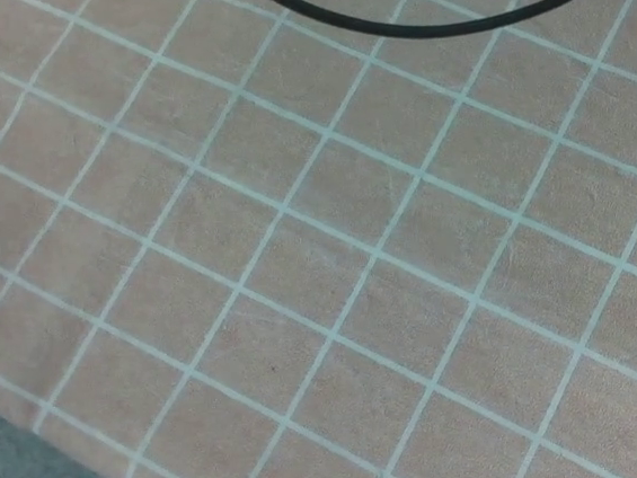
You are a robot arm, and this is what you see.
dist pixel [83, 184] to pixel [307, 431]? Measure in centimeters. Return JSON. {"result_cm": 15.9}
Could you work out the distance between pixel [31, 375] and pixel [382, 251]? Measure in centimeters. Return JSON. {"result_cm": 16.2}
How much is the distance from pixel [123, 369] to pixel [563, 251]? Measure in centimeters. Return JSON. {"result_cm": 19.5}
Estimate depth: pixel [31, 375]. Measure in centimeters. Return JSON. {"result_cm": 46.9}
I want to know how far pixel [563, 251] is from the camera. Measure in centimeters. Return JSON. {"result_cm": 42.0}
